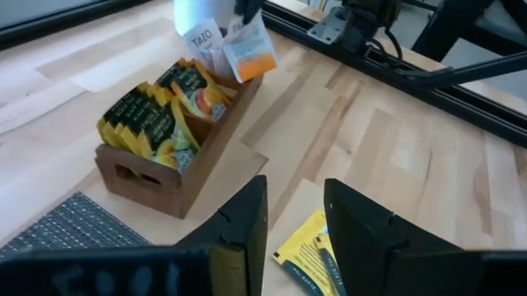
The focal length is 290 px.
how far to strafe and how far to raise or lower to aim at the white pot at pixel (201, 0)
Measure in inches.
Translate 4.7 inches left and 4.1 inches up.
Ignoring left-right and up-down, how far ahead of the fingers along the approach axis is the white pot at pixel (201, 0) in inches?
Something like 14.4 inches.
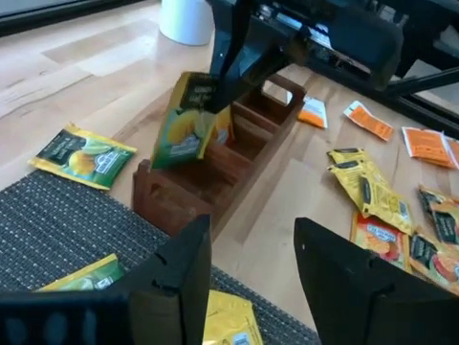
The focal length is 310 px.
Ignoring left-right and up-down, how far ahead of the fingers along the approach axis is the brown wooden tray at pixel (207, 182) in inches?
Something like 7.9 inches.
